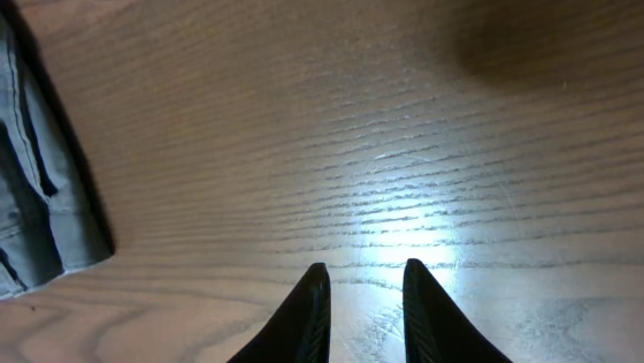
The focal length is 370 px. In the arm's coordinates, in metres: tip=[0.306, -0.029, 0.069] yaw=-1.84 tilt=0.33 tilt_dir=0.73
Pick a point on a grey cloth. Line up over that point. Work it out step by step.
Grey cloth: at (52, 241)
Spot straight below the gripper: (415, 186)
Gap right in the picture: about -0.239 m
Gap up in the picture: about -0.061 m
Picture right, in the arm's axes = (cos(yaw), sin(yaw)) = (cos(-1.84), sin(-1.84)) = (-0.266, -0.964)
Picture up, in the arm's axes = (-sin(yaw), cos(yaw)) = (0.964, -0.266)
Move = gap right * picture right + gap up * picture up = -0.239 * (-0.266, -0.964) + (-0.061) * (0.964, -0.266) = (0.005, 0.247) m
Goal = tip + move = (0.306, -0.029) + (0.005, 0.247) = (0.311, 0.218) m
Length of the move = sqrt(0.005^2 + 0.247^2) = 0.247 m
Lined up already (within 0.02 m)? 0.247 >= 0.02, so no
